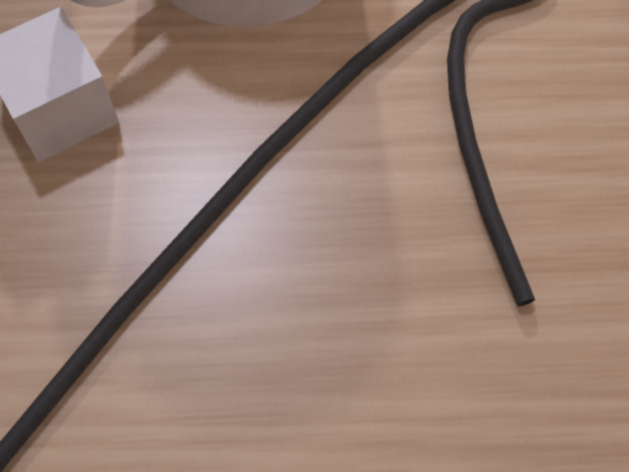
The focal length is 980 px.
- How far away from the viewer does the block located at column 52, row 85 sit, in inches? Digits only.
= 11.7
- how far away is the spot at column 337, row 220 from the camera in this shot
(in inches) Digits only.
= 12.3
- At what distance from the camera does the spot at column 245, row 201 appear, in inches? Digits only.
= 12.4
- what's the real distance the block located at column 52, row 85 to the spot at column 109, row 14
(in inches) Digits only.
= 2.2
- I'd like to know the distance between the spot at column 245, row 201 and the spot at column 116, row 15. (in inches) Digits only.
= 3.4
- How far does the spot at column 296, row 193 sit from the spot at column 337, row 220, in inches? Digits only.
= 0.6
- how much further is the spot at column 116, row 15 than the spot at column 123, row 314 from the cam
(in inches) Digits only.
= 1.8
